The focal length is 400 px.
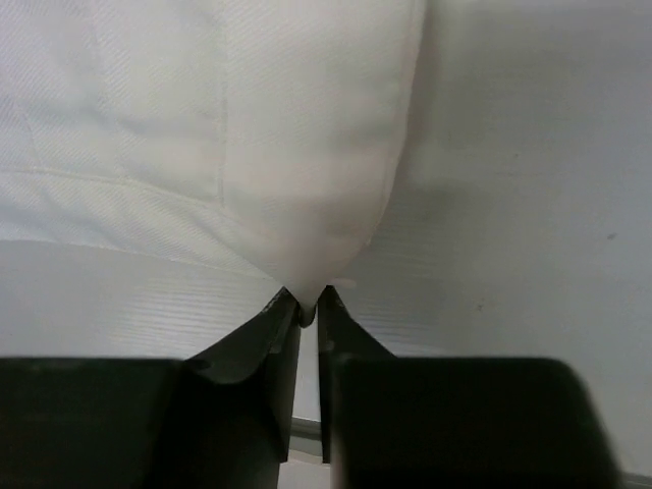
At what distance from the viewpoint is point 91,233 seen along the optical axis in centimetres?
17.6

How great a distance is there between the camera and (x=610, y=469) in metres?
0.03

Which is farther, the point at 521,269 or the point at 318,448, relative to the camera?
the point at 318,448

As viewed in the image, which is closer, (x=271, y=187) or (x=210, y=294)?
(x=271, y=187)

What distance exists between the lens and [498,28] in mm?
101

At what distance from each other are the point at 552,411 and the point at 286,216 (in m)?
0.12

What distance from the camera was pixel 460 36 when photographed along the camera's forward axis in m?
0.10

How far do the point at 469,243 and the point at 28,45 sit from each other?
162 millimetres

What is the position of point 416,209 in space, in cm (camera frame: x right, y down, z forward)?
(3.1, -1.4, 13.6)

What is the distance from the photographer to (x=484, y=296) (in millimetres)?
151

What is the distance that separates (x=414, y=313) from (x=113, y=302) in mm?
154

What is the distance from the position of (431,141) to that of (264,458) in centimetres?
9.7

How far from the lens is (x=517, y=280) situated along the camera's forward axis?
0.14 meters

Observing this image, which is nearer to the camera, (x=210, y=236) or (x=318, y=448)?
(x=210, y=236)

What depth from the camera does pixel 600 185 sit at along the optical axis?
118 mm

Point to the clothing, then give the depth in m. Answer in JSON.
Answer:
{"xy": [254, 132], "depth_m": 0.130}

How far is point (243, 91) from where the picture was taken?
12.3cm

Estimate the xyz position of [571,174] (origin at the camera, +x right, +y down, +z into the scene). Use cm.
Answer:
(7.3, -2.3, 11.8)
